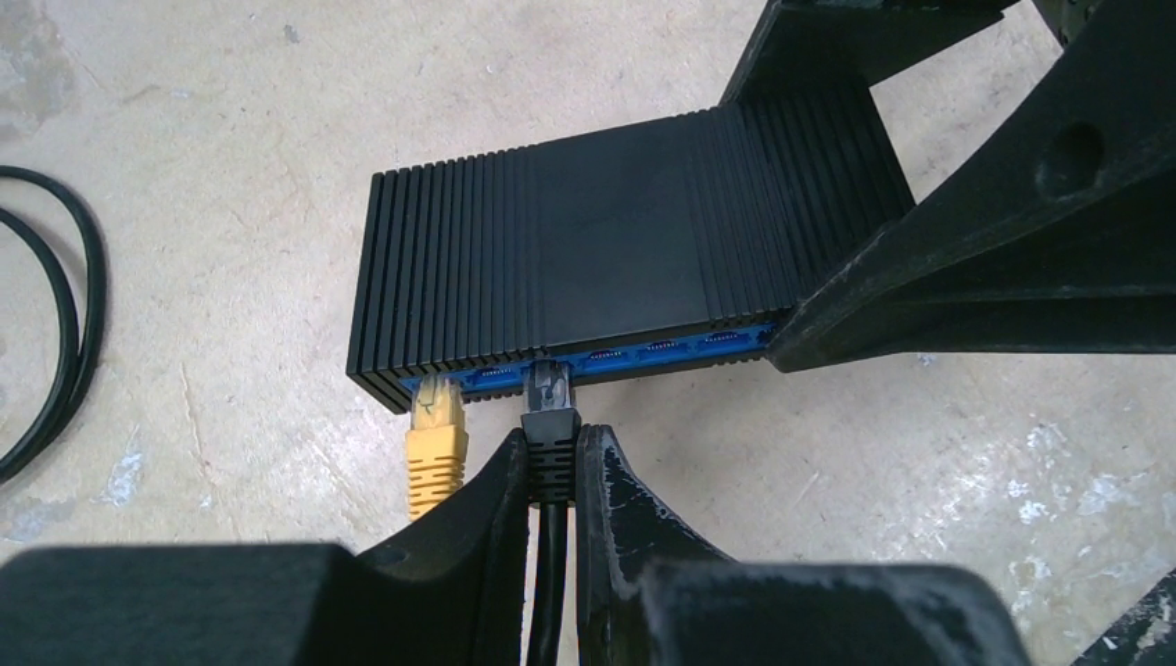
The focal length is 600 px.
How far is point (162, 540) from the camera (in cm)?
21.2
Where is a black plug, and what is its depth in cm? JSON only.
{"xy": [549, 403], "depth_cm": 14.3}
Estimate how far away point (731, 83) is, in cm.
16.2
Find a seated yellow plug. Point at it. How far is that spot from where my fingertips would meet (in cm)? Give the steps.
Where the fingertips would meet: at (564, 436), depth ≈ 14.8 cm
Seated yellow plug: at (437, 441), depth ≈ 14.1 cm
Ahead = object depth − fingertip depth = 14.1 − 14.8 = -0.7 cm
Right of the fingertips ≈ -3.0 cm
Down from the fingertips ≈ 0.0 cm
Distance = √(ahead² + right² + down²) = √((-0.7)² + (-3.0)² + 0.0²) = 3.1 cm
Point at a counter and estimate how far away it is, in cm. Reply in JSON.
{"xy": [208, 168], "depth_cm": 24.5}
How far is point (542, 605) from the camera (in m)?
0.119
